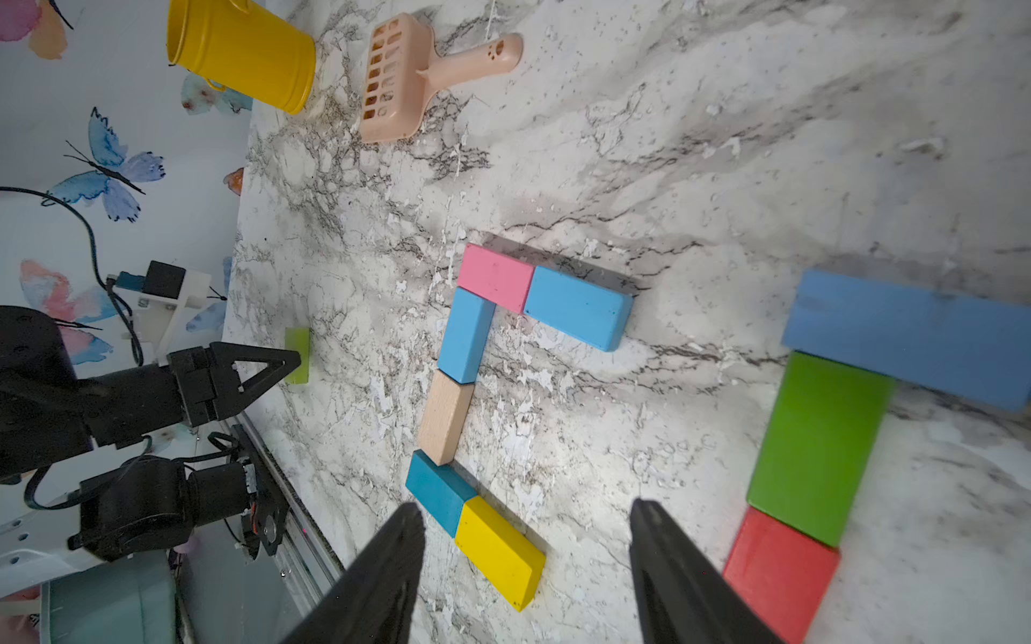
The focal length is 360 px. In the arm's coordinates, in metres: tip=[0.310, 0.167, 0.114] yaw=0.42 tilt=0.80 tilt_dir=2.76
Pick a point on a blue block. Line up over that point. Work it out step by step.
Blue block: at (914, 344)
Going straight down, the gripper lands at: (646, 440)
Error right in the picture ≈ 0.093 m
Error up in the picture ≈ 0.046 m
Picture right, in the arm's axes = (cos(yaw), sin(yaw)) = (cos(0.42), sin(0.42)) = (0.913, 0.408)
Picture up, in the arm's axes = (-sin(yaw), cos(yaw)) = (-0.408, 0.913)
Move = error right * picture right + error up * picture up = 0.093 * (0.913, 0.408) + 0.046 * (-0.408, 0.913) = (0.066, 0.080) m
Target = tip + move = (0.310, 0.167) + (0.066, 0.080) = (0.376, 0.247) m
Distance to move = sqrt(0.066^2 + 0.080^2) = 0.104 m
Lined up before the move (within 0.02 m)? 0.104 >= 0.02, so no
